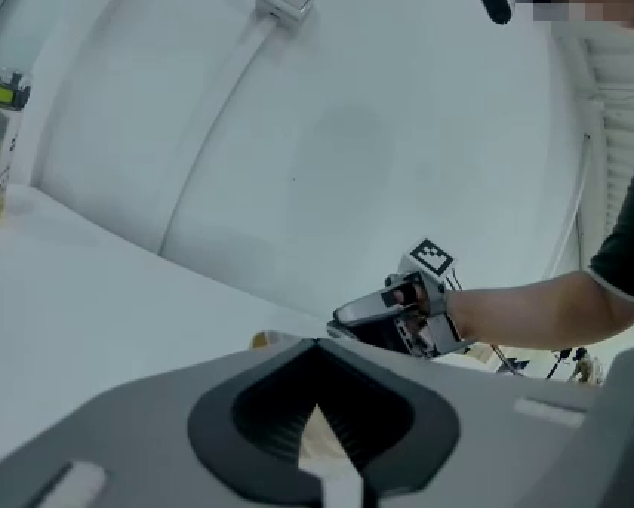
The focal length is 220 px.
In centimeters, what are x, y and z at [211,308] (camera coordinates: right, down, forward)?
(-17.0, 9.0, 33.9)

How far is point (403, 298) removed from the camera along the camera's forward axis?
29.0cm

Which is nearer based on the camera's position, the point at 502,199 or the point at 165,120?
the point at 165,120

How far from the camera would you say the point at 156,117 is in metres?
0.284

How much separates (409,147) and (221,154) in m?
0.400

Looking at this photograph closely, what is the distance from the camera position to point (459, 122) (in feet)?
1.545

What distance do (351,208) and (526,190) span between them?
2.704 feet

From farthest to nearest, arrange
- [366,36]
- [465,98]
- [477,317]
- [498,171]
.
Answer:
[498,171], [465,98], [366,36], [477,317]

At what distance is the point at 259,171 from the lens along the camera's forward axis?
0.378m

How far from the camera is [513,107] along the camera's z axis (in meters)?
0.518

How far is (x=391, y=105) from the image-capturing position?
1.331 ft

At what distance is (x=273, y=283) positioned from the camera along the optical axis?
46.3 centimetres

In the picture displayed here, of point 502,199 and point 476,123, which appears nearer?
point 476,123

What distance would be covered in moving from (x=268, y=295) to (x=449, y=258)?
1.156 ft

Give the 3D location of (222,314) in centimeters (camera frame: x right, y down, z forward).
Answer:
(-15.3, 10.1, 34.6)

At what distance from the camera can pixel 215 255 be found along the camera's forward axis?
40.5 centimetres

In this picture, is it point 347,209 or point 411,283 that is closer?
point 411,283

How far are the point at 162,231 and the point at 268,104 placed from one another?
29.7cm

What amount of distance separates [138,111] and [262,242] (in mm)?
324

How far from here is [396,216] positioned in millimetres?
503

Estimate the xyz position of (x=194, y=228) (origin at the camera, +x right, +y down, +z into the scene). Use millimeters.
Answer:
(-223, -43, 376)

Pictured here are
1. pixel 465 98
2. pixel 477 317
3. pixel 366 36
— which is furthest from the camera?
pixel 465 98

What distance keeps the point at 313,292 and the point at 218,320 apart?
0.726 ft
